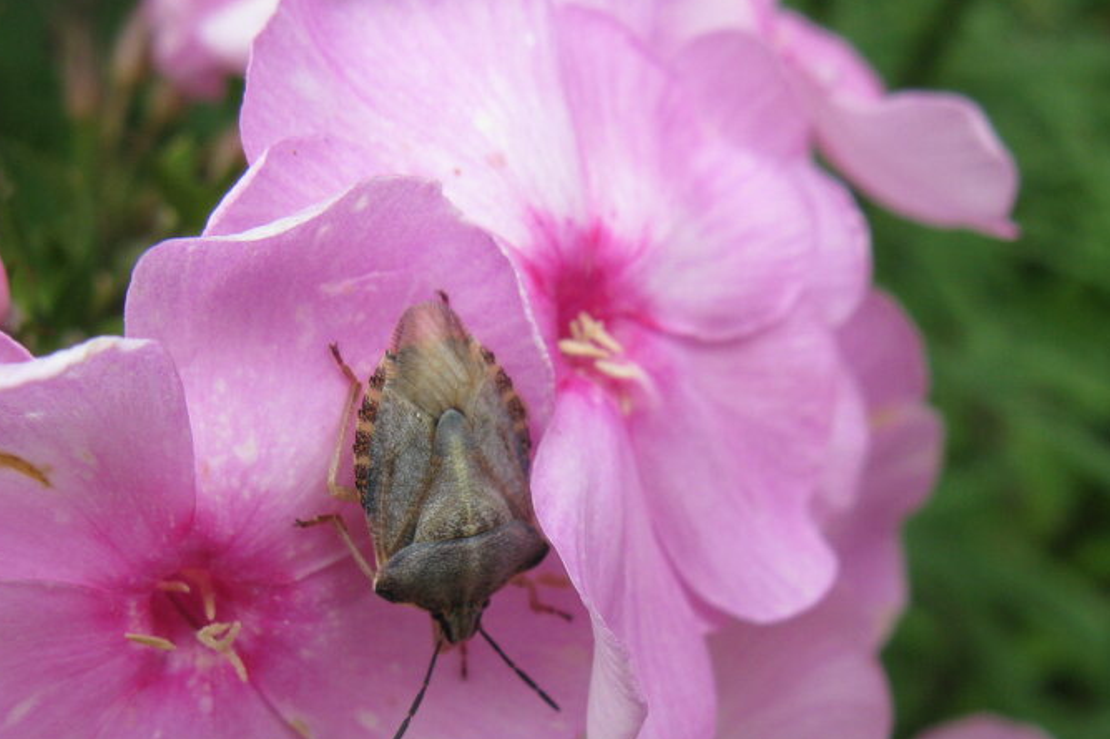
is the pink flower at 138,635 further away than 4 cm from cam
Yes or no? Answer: yes
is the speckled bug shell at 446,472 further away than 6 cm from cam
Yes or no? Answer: yes
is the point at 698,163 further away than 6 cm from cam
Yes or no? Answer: yes
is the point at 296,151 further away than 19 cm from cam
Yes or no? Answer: no
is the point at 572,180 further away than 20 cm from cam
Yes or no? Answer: no
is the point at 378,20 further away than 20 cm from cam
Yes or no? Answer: no
